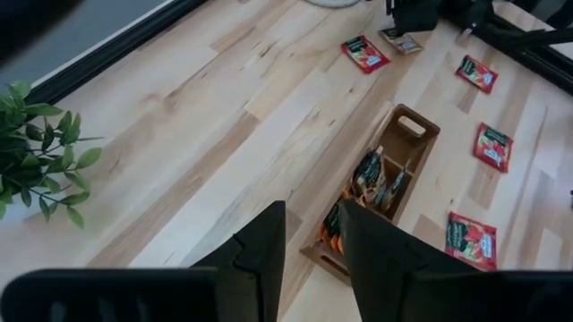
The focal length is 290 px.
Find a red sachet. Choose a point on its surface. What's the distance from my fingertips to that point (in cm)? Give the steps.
Where the fingertips would meet: at (315, 214), depth ≈ 11.0 cm
Red sachet: at (470, 236), depth ≈ 41.1 cm
Forward = object depth - fingertip depth = 41.1 - 11.0 = 30.1 cm
Right of the fingertips ≈ 25.1 cm
Down from the fingertips ≈ 8.5 cm
Distance = sqrt(forward^2 + right^2 + down^2) = sqrt(30.1^2 + 25.1^2 + 8.5^2) = 40.1 cm
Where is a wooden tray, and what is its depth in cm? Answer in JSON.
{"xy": [406, 139], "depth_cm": 44.2}
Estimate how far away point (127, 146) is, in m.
0.37
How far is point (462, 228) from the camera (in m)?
0.41
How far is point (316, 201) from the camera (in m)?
0.39
